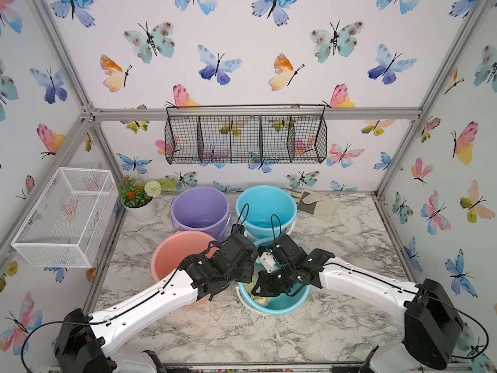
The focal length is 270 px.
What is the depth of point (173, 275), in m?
0.507
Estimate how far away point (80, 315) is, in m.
0.426
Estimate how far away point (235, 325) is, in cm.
86.2
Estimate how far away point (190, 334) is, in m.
0.843
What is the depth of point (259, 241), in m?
0.781
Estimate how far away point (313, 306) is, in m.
0.902
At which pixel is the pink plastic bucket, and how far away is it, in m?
(166, 252), 0.837 m
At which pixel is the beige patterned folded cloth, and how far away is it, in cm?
(310, 202), 119.8 cm
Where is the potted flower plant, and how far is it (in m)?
(139, 199), 1.021 m
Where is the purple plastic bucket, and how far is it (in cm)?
(203, 207), 95.2 cm
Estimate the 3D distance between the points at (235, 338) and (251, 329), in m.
0.057
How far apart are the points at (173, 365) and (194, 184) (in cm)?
74.5
